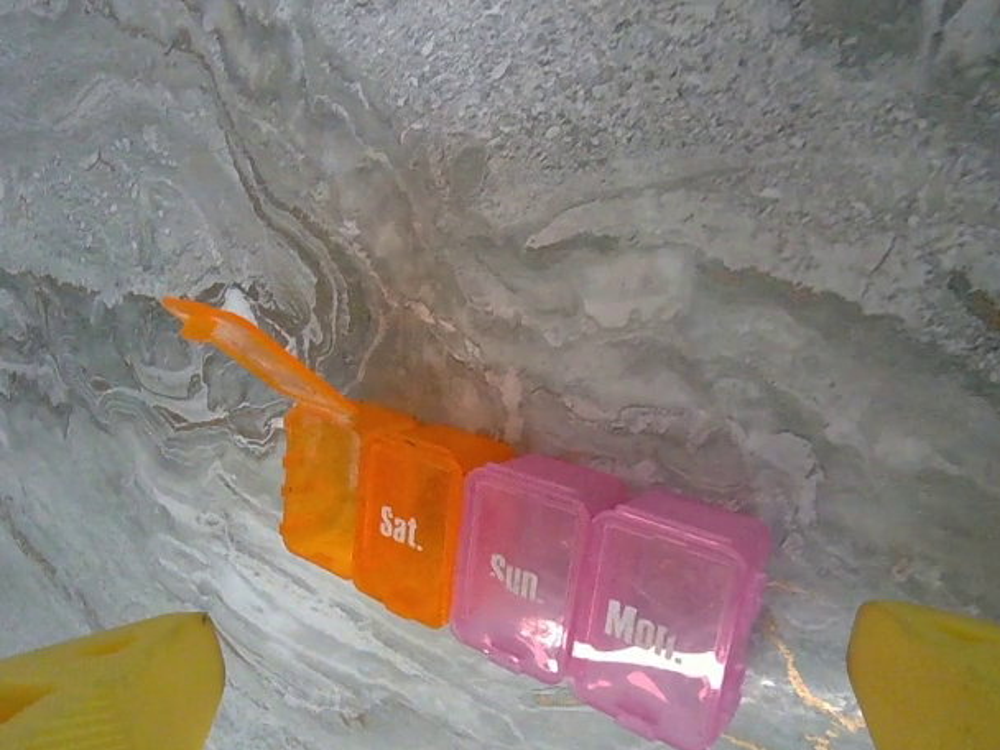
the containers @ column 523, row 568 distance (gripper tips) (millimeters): 31
